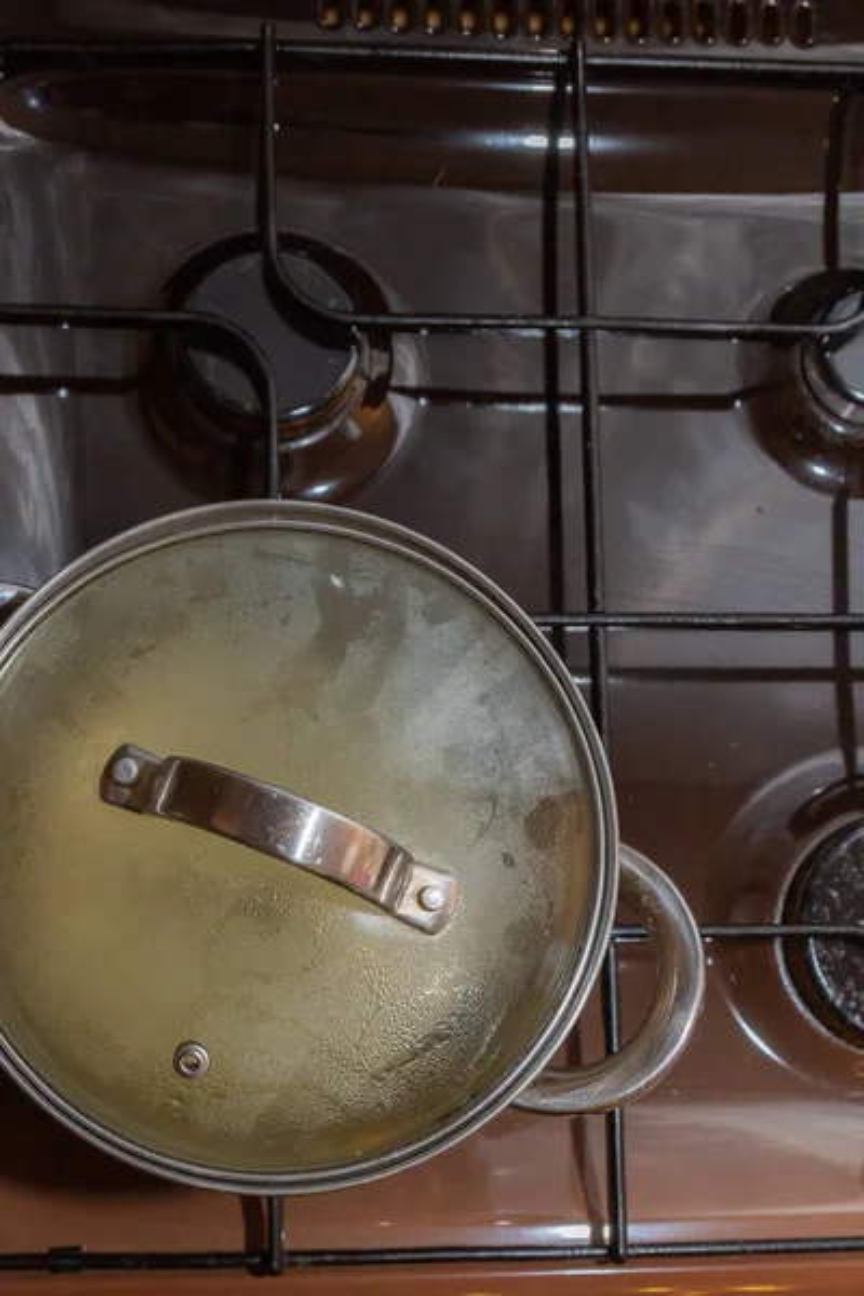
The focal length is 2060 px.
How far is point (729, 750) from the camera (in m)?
0.78
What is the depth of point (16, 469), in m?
0.76
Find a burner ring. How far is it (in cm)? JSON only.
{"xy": [301, 366], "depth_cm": 75.2}
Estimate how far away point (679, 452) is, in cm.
79.4
